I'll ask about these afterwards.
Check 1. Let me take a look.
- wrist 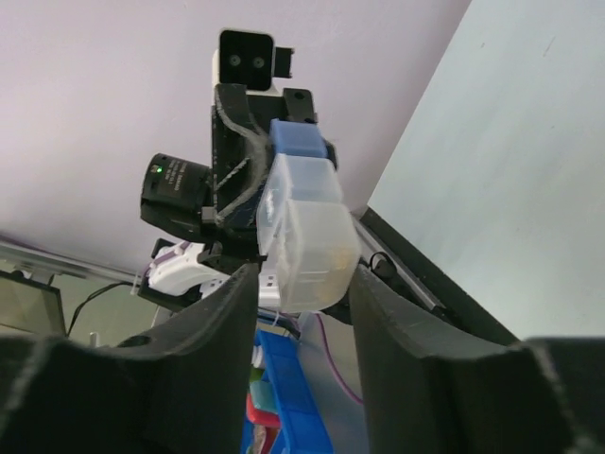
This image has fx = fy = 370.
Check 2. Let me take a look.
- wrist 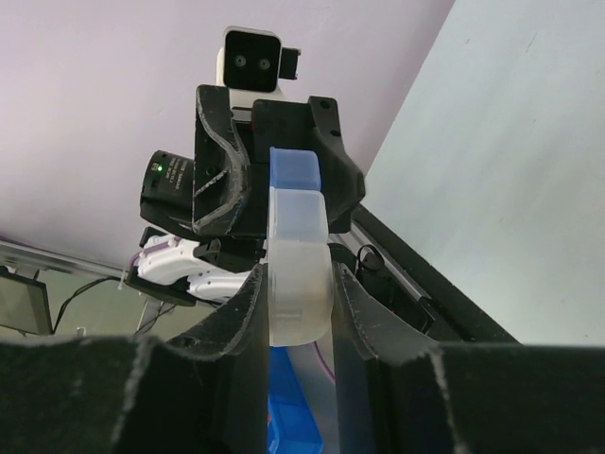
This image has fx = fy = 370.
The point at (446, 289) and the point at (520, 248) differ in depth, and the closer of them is the point at (520, 248).
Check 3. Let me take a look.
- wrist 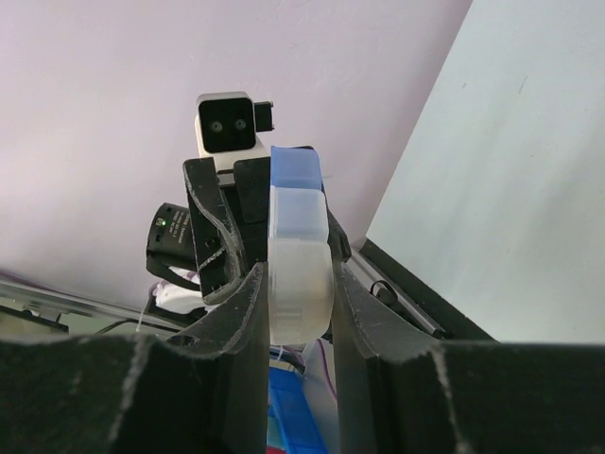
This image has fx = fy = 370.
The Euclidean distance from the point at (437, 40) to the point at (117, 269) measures 81.0 cm.
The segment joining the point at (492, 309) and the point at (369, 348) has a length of 42.6 cm.
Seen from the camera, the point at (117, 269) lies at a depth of 74.6 cm.
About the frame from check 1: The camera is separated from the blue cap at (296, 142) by 15.9 cm.
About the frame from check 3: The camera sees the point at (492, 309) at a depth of 43.3 cm.
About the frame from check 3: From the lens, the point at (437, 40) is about 75.9 cm away.
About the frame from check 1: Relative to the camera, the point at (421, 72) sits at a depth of 73.1 cm.
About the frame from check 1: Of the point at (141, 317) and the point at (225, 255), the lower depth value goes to the point at (225, 255).
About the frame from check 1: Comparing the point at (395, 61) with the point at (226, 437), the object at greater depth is the point at (395, 61).
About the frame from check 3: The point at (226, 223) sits 21.3 cm from the camera.
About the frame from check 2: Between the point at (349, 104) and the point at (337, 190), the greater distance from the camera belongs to the point at (349, 104).
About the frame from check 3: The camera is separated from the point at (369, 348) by 6.8 cm.
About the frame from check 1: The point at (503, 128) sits 48.5 cm from the camera.
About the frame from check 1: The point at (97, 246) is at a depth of 73.1 cm.
